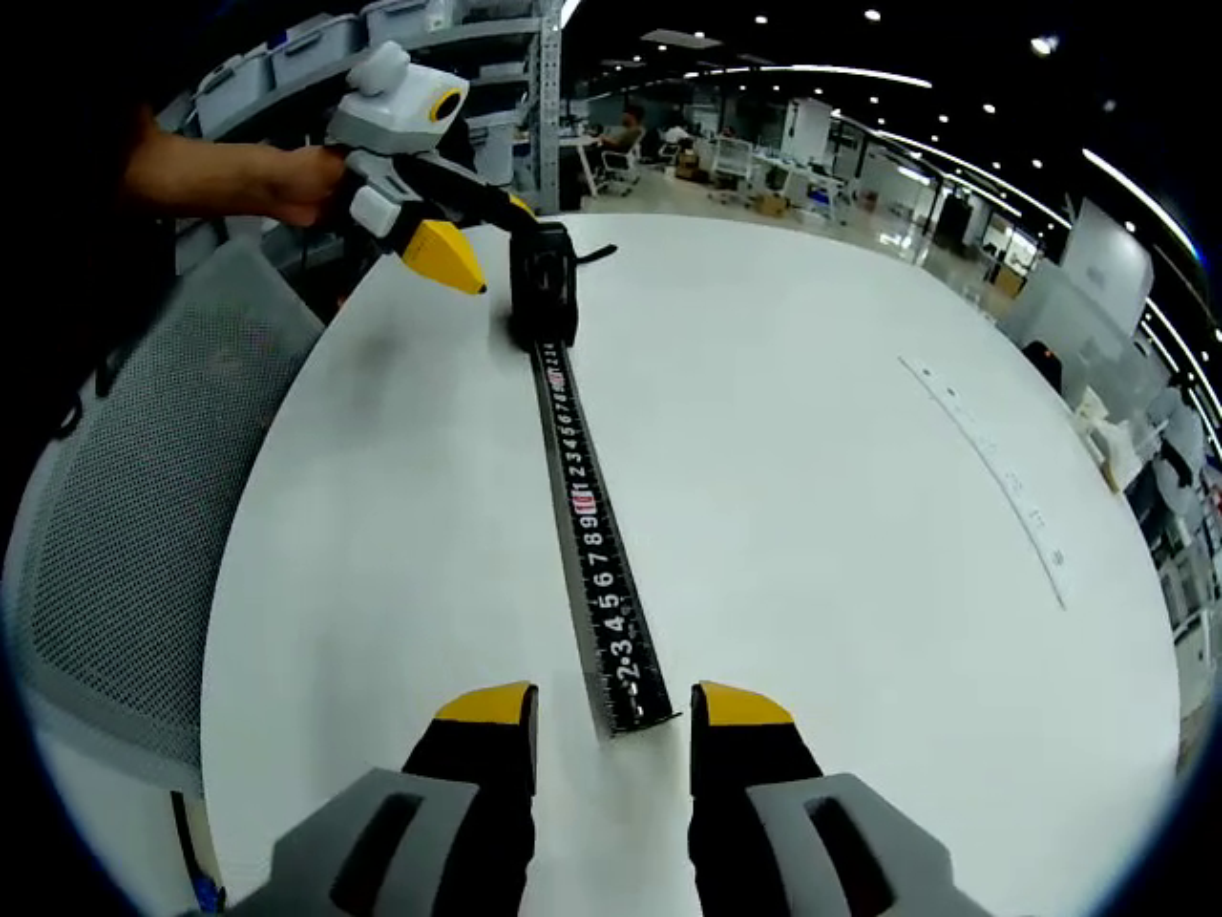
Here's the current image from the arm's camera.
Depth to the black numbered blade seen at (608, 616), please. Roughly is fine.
It's 16cm away.

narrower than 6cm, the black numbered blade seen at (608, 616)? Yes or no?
yes

